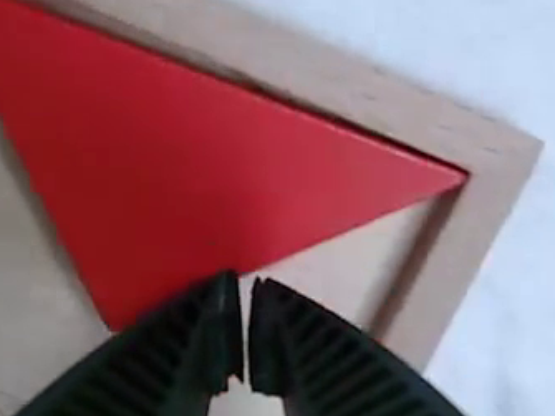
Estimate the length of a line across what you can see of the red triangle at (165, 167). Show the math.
Physical span ≈ 4.9 cm
Edge pixels: (106, 321), (202, 73)
Span in the image = √((202 - 106)² + (321 - 73)²) = 266 px
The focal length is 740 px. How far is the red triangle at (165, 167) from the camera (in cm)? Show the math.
Distance from the camera = focal length · physical span / span in the image = 740 · 4.9 / 266 = 13.6 cm
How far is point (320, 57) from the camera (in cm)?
13.0
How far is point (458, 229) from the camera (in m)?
0.137
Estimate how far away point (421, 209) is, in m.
0.137
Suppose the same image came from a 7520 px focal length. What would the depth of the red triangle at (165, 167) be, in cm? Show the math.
Distance from the camera = focal length · physical span / span in the image = 7520 · 4.9 / 266 = 138.5 cm
